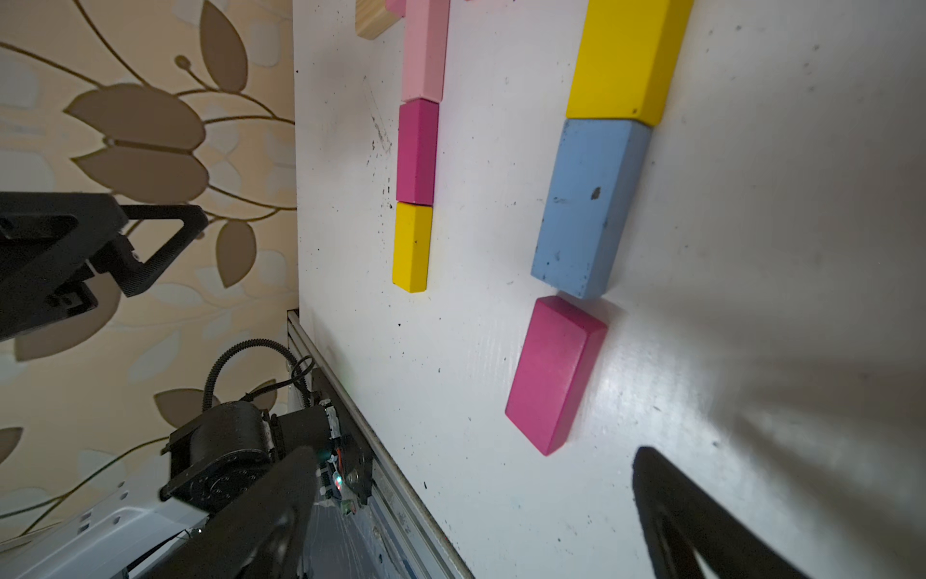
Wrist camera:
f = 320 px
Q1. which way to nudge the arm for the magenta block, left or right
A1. right

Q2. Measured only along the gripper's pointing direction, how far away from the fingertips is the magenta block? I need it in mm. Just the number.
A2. 44

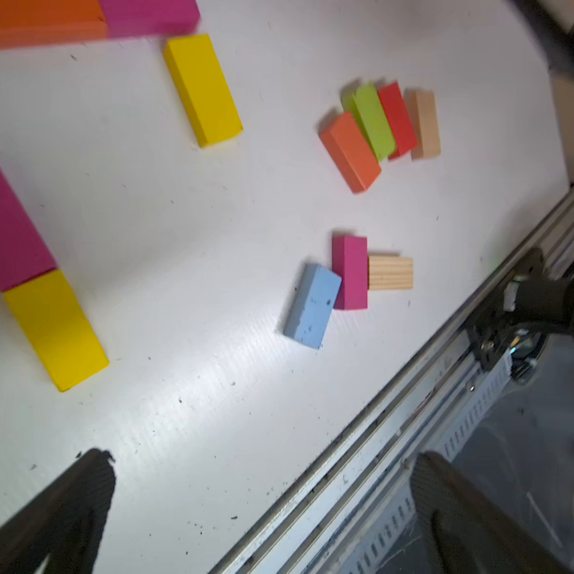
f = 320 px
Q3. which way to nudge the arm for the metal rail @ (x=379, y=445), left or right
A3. right

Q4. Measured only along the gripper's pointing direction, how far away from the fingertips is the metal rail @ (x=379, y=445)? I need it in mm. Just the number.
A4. 147

